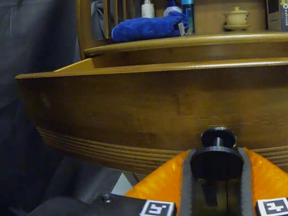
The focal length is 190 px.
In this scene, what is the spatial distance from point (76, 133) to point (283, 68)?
0.229m

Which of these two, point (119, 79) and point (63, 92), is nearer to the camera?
point (119, 79)

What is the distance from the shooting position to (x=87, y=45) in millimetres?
395

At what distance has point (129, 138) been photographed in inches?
7.56

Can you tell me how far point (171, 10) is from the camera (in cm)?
55.9

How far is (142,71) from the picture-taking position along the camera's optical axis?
15.0cm

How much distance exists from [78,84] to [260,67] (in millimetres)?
167

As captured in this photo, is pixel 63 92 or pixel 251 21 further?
pixel 251 21

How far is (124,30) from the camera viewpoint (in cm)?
44.8

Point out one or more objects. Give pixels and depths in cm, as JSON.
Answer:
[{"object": "blue bottle", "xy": [187, 11], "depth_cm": 53.8}, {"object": "white pump bottle", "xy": [147, 6], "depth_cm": 58.4}, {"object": "small lidded pot", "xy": [237, 19], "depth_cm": 45.6}, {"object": "wooden drawer", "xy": [224, 103], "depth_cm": 13.7}]

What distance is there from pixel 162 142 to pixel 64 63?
1.007 metres

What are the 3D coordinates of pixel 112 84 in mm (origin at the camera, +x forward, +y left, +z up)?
(167, 28, 22)

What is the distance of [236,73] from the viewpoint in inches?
4.81

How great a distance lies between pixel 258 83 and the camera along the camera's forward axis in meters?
0.119

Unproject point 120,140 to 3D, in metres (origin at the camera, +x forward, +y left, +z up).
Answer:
(0.199, 0.027, -0.040)

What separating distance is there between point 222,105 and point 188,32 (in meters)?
0.515

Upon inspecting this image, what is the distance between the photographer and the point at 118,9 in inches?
18.86

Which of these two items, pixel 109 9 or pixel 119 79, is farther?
pixel 109 9
